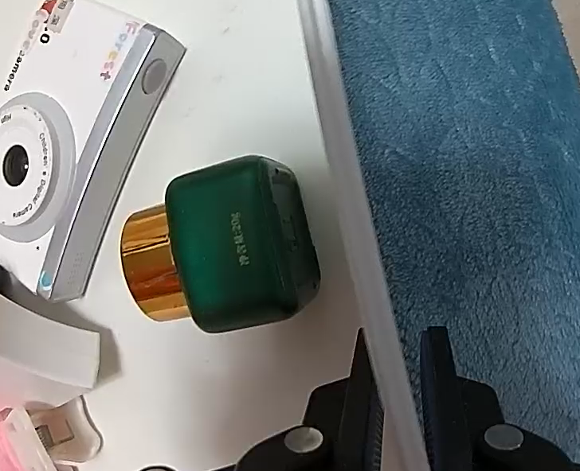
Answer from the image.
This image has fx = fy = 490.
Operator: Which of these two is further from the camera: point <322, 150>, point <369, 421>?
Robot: point <322, 150>
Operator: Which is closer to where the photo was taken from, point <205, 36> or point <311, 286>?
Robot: point <311, 286>
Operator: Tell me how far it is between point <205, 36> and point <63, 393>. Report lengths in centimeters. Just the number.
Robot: 11.6
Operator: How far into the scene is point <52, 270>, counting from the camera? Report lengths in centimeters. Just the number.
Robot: 13.0
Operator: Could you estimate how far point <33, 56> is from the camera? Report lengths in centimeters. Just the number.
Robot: 13.0
